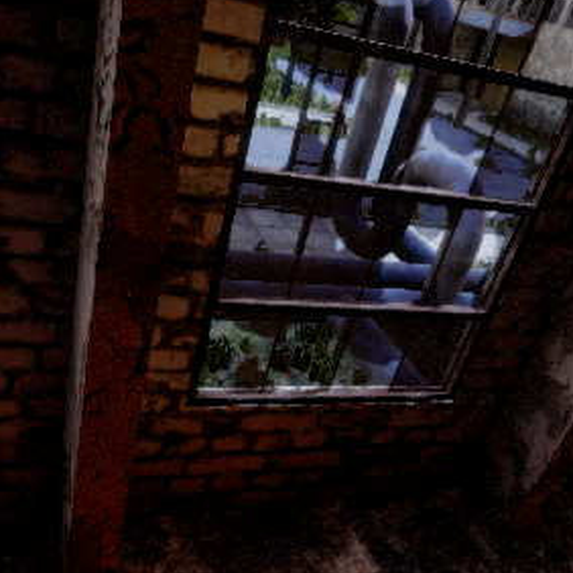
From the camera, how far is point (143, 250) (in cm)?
385

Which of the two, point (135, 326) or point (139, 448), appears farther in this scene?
point (139, 448)

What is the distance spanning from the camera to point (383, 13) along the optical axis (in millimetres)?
12324

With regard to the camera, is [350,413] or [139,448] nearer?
[139,448]

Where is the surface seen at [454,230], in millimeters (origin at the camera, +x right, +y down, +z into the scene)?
(2492, -771, 10081)

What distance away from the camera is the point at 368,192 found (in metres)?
5.20

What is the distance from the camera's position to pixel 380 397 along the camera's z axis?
6378mm

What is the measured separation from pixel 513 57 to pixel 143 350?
4142cm

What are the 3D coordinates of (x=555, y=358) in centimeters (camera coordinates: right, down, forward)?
(265, 75, 652)

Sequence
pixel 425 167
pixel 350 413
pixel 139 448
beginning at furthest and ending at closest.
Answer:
pixel 425 167 > pixel 350 413 > pixel 139 448

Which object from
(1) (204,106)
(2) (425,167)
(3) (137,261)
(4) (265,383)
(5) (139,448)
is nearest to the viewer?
(3) (137,261)

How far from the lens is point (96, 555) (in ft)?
16.1

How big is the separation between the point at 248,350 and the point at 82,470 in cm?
561

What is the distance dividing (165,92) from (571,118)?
144 inches

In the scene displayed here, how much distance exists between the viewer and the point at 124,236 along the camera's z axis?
376 cm

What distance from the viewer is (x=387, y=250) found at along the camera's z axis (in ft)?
39.9

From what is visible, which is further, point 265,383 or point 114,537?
point 265,383

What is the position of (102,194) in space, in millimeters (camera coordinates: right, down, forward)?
(-1025, -488, 3632)

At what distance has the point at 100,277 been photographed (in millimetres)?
3827

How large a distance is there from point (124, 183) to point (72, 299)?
1431 millimetres

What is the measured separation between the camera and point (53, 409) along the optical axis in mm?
5084

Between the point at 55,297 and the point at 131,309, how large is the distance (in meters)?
0.96

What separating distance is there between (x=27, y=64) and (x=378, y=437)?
4.65 meters
